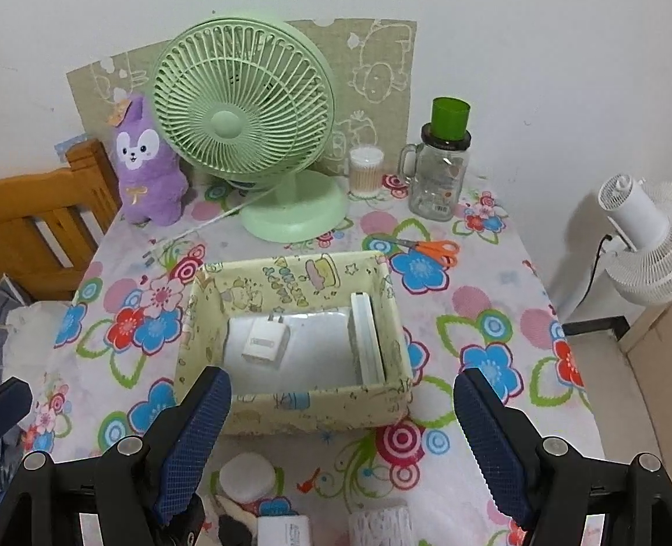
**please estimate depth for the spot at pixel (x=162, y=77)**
Looks like 31.0 cm.

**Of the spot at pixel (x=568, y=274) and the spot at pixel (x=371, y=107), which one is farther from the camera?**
The farther one is the spot at pixel (x=568, y=274).

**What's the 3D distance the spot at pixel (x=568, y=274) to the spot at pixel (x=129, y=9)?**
It comes to 118.7 cm.

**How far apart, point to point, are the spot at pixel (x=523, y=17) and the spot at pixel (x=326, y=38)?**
It's about 32.3 cm.

